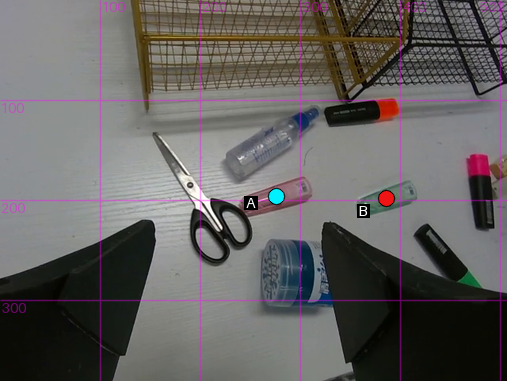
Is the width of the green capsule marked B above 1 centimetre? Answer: Yes.
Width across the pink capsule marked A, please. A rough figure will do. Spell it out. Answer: Three centimetres.
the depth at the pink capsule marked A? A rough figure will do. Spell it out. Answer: Thirty-five centimetres.
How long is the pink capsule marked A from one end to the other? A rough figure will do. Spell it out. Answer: Eight centimetres.
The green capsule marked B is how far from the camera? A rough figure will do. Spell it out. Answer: Thirty-eight centimetres.
